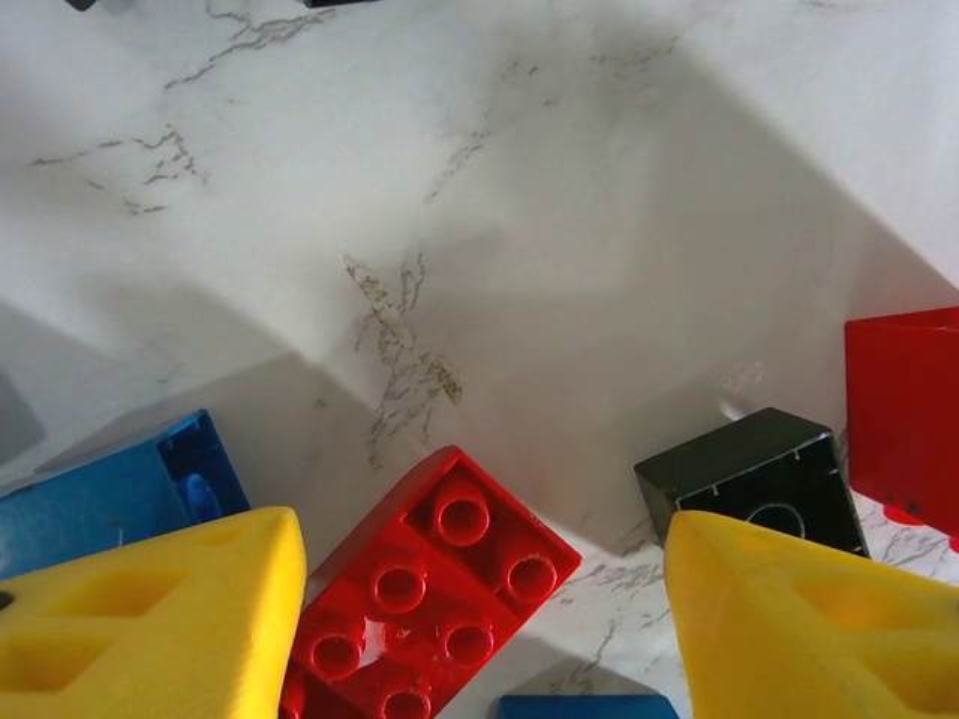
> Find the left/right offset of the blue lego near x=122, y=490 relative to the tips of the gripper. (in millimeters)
Roughly 52 mm to the left.
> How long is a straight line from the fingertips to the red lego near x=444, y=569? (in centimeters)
Distance is 1.2 cm.
